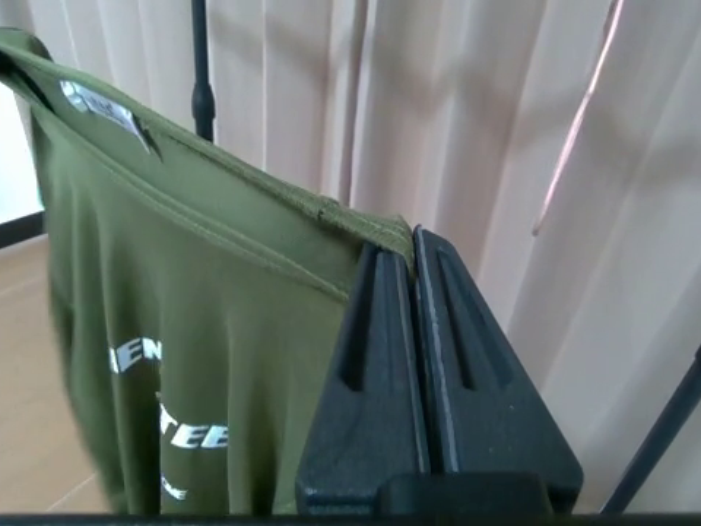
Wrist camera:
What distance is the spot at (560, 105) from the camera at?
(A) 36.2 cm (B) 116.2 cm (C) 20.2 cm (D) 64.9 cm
D
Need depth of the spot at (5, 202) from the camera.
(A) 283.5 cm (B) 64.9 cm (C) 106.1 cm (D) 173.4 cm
D
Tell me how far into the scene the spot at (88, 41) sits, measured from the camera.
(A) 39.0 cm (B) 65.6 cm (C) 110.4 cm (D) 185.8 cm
C
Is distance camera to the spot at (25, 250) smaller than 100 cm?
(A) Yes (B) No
B
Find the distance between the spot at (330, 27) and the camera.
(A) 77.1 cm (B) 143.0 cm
A
